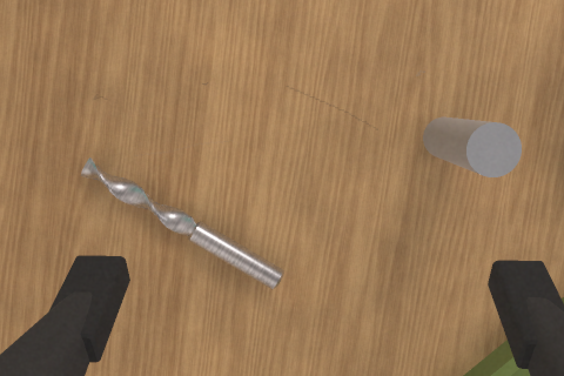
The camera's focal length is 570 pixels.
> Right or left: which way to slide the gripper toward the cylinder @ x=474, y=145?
right
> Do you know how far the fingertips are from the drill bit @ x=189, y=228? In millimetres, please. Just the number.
182
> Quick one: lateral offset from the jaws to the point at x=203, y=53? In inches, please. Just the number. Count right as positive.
-2.1
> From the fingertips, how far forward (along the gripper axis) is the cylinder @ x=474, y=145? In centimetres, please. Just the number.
10.1
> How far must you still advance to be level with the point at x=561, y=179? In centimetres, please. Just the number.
16.0
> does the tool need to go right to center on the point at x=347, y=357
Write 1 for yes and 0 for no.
1
